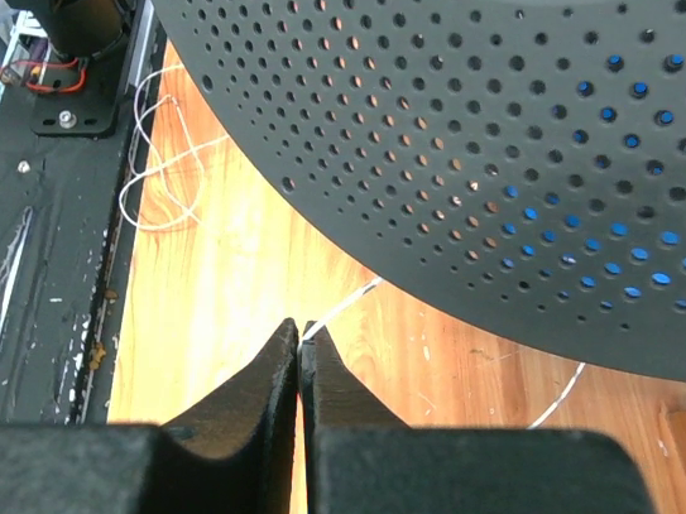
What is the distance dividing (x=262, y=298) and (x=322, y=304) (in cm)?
4.3

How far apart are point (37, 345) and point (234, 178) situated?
0.608 feet

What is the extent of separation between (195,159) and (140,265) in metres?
0.095

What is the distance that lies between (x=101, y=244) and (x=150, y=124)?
11.1cm

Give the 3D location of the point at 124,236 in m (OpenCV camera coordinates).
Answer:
(-0.166, -0.015, 0.406)

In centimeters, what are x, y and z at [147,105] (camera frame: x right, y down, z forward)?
(-16.4, -12.7, 45.1)

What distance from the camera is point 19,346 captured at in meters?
0.373

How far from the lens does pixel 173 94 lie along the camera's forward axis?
453 millimetres

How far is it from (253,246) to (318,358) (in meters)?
0.292

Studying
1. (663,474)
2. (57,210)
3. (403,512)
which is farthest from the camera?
(57,210)

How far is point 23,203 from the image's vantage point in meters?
0.413

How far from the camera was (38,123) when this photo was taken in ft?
1.433

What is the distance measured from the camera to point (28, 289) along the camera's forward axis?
388mm

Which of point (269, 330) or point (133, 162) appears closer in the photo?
point (269, 330)

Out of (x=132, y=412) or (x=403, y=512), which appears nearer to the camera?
(x=403, y=512)

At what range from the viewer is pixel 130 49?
46.8 centimetres

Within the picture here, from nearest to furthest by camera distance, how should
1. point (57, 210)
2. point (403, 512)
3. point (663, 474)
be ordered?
point (403, 512) → point (663, 474) → point (57, 210)

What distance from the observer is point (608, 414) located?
1.126ft

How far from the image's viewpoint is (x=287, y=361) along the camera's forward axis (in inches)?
4.32

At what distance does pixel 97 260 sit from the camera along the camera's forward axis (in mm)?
397

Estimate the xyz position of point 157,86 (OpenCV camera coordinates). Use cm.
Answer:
(-15.8, -14.5, 45.8)

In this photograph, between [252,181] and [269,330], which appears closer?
[269,330]

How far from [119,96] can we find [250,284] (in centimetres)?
20.5
